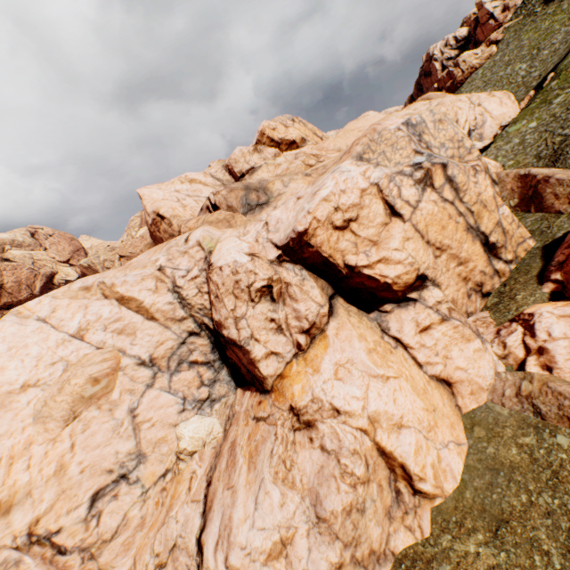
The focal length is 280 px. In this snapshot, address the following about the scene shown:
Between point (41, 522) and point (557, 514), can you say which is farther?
point (41, 522)

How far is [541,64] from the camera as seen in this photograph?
157ft

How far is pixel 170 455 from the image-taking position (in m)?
21.9

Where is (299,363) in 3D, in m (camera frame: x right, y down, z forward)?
(0.98, 5.27, 19.05)

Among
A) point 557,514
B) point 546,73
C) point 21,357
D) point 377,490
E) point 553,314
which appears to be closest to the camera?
point 557,514

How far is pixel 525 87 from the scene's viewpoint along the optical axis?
154 ft

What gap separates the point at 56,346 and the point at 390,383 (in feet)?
81.9

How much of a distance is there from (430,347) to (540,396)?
5.53 meters

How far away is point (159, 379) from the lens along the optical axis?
938 inches

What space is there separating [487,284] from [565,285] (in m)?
4.34

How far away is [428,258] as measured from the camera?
19328 millimetres

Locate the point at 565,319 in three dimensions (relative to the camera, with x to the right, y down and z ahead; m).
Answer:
(16.22, 1.99, 16.50)

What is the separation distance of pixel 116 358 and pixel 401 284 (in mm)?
22695

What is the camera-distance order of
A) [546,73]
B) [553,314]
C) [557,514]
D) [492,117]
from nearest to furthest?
[557,514] → [553,314] → [492,117] → [546,73]

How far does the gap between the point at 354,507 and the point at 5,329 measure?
27708 mm

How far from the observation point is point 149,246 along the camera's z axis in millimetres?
44000

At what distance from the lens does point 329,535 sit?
1297 cm

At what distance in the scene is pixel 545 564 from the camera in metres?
10.5

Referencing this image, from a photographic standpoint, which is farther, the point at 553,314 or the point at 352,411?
the point at 553,314

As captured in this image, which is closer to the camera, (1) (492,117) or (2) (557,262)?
(2) (557,262)

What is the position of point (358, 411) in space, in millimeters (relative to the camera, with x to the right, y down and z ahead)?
(4036, 6923, 15656)

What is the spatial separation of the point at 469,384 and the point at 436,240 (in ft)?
31.2

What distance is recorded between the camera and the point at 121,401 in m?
22.7
